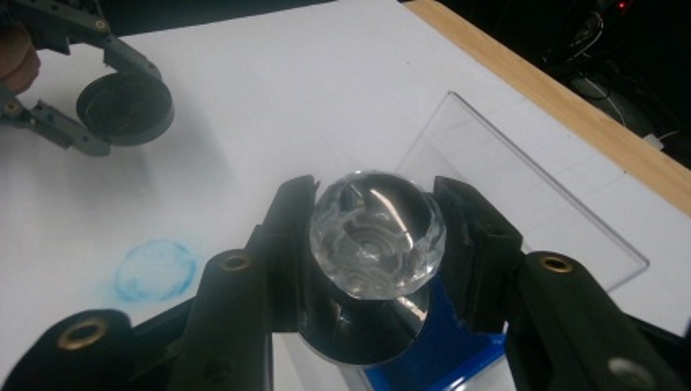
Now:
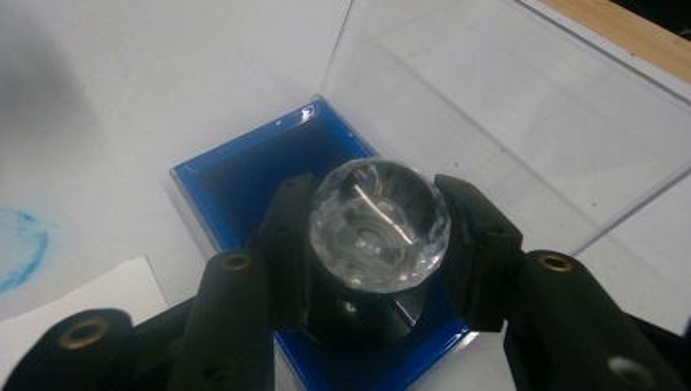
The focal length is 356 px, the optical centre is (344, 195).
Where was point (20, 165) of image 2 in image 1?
[175, 209]
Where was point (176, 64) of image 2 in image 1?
[279, 143]
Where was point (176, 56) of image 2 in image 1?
[279, 136]
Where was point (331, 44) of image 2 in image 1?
[393, 139]
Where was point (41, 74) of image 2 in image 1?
[186, 141]
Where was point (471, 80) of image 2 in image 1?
[497, 180]
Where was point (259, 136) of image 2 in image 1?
hidden
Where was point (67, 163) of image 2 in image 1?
[206, 211]
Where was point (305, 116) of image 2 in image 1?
hidden
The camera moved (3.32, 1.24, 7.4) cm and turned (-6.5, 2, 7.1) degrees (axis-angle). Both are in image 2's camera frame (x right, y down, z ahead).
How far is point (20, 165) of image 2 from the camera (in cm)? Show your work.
In image 1: (175, 209)
Lens distortion: small
With the camera's turn undone = (175, 209) rotated by (6.5, -2, -7.1) degrees = (160, 190)
Shift in x = 160 - 20 = 140 px
Pixels from centre = 160 - 344 = -184 px
Depth = (focal length * move right - pixels from centre * move ahead) / shift = (356 * 3.32 - (-184) * 7.4) / 140 = (1181.92 - (-1361.6)) / 140 = 2543.52 / 140 = 18.2 cm
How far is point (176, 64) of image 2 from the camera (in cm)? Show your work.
In image 1: (279, 143)
Lens distortion: small
With the camera's turn undone = (279, 143) rotated by (6.5, -2, -7.1) degrees = (256, 110)
Shift in x = 256 - 176 = 80 px
Pixels from centre = 256 - 344 = -88 px
Depth = (focal length * move right - pixels from centre * move ahead) / shift = (356 * 3.32 - (-88) * 7.4) / 80 = (1181.92 - (-651.2)) / 80 = 1833.12 / 80 = 22.9 cm
